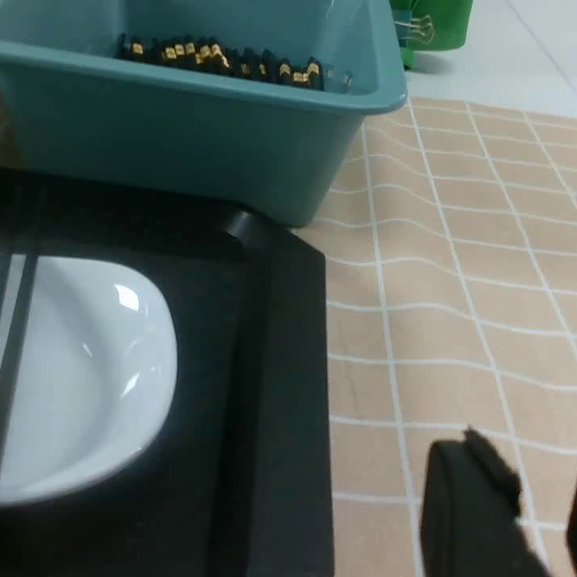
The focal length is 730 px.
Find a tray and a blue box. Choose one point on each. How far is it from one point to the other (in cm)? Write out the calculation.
Tray: at (277, 361), depth ≈ 29.0 cm
Blue box: at (183, 136), depth ≈ 37.4 cm
Difference in the image plane ≈ 11.8 cm
Depth difference = 37.4 - 29.0 = 8.4 cm
Total distance = √(difference in the image plane² + depth difference²) = √(11.8² + 8.4²) = 14.5 cm
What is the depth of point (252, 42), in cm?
60.3
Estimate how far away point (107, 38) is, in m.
0.572
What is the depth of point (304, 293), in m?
0.327
